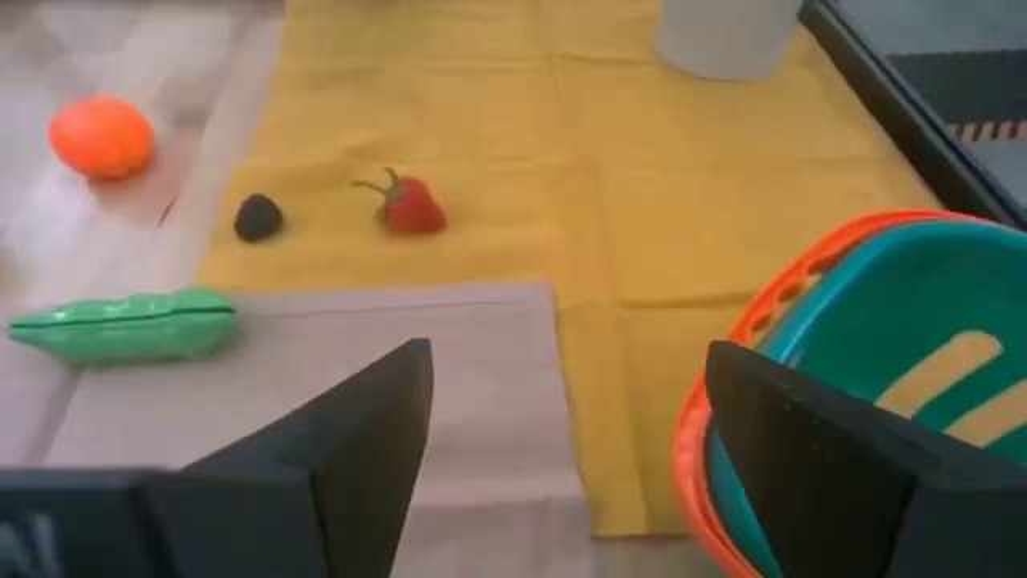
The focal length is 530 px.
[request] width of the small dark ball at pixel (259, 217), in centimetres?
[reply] Roughly 2.7 centimetres.
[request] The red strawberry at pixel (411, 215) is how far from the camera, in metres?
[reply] It's roughly 0.292 metres from the lens.
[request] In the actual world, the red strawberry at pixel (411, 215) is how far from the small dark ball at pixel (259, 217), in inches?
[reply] 3.4 inches or so.
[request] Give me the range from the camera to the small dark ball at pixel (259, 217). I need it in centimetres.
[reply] Estimated at 29.3 centimetres.
